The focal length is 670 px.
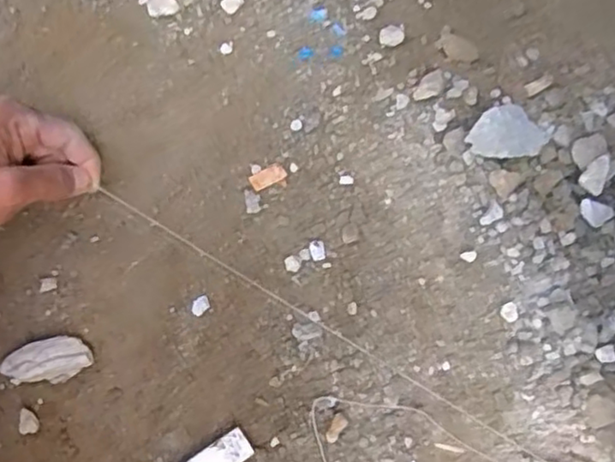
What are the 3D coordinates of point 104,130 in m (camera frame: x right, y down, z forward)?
(-0.158, -0.077, 0.514)

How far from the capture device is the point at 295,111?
0.535 meters

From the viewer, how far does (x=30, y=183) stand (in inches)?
16.87

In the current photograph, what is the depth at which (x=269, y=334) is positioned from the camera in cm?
46.9

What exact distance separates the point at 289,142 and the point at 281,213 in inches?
2.28

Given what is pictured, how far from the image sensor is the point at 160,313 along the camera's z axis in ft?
1.529

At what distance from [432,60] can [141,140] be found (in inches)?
9.44

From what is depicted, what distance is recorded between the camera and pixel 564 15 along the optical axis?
593 millimetres

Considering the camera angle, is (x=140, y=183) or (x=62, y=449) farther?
(x=140, y=183)

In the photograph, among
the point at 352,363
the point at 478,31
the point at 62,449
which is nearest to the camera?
the point at 62,449

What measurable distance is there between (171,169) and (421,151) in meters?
0.191

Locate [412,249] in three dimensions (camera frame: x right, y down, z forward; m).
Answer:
(0.076, 0.015, 0.509)

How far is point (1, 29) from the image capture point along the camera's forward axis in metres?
0.554

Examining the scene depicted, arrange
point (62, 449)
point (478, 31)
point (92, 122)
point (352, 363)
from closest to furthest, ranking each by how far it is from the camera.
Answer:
point (62, 449)
point (352, 363)
point (92, 122)
point (478, 31)

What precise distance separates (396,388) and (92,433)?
20.9cm

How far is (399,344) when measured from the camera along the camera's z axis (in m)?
0.477

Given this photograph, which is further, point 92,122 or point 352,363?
point 92,122

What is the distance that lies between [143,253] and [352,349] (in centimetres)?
16.5

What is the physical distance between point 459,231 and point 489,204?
0.028 meters

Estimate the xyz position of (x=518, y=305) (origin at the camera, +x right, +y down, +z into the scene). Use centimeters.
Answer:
(14.8, 5.5, 49.7)

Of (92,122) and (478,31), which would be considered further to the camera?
(478,31)

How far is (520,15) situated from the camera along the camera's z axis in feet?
1.935

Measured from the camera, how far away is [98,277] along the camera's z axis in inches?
18.48
